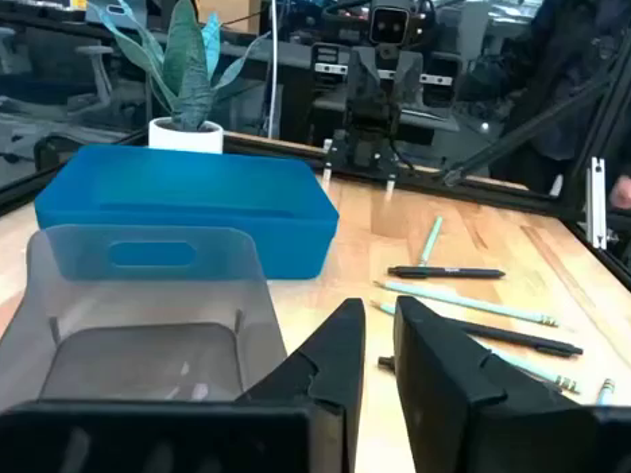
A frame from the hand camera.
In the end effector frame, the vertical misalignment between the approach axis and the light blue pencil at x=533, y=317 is 16.5cm down.
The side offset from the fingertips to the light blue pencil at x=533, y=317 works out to 18.1cm right.
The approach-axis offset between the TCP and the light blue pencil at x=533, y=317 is 28.8cm.
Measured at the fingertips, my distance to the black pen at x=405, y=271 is 36.7cm.
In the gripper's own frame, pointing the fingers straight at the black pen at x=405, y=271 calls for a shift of 5.7cm right and 13.7cm down.
